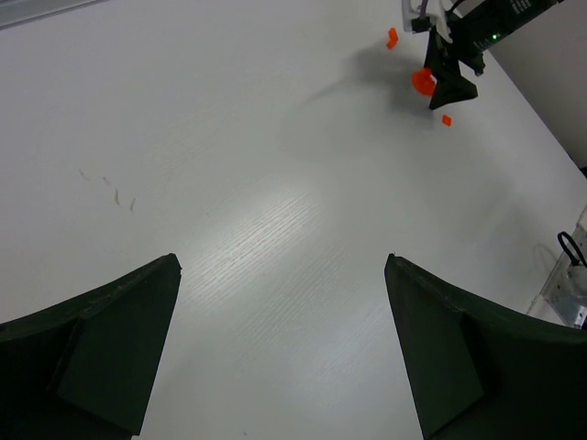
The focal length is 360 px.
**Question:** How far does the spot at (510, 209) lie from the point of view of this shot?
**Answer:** Maybe 61.1 cm.

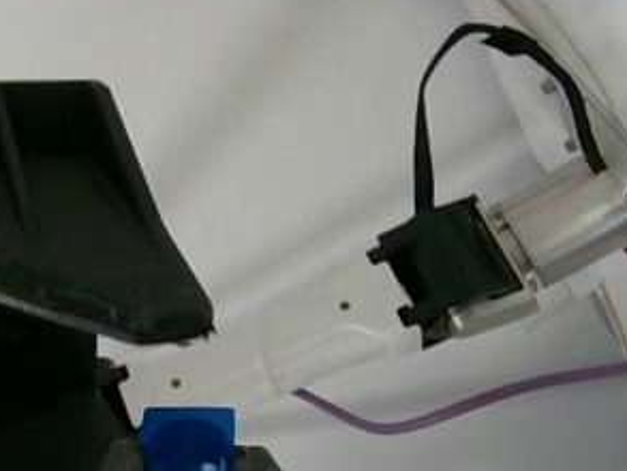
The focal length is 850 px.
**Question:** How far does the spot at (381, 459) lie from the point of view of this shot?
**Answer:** Maybe 122.1 cm.

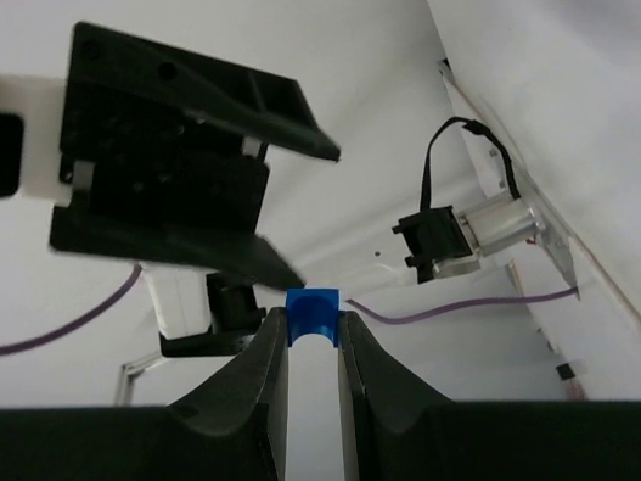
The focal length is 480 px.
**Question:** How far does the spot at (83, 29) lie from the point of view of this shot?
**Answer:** Maybe 19.9 cm.

